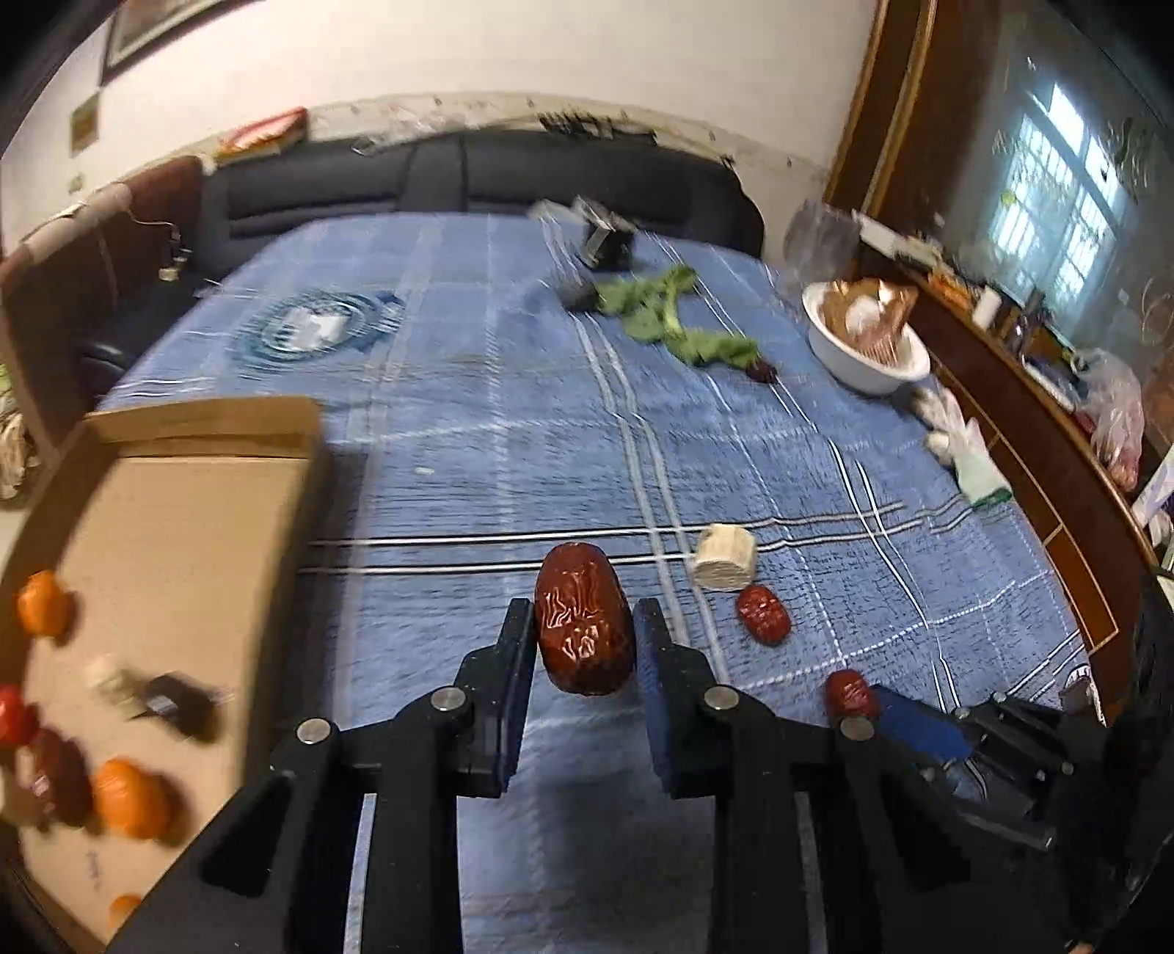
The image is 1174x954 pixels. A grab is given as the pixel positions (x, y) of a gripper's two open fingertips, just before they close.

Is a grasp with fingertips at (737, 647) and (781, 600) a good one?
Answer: Yes

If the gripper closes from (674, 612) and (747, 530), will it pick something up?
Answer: Yes

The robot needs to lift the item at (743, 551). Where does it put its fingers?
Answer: [[701, 650], [762, 534]]

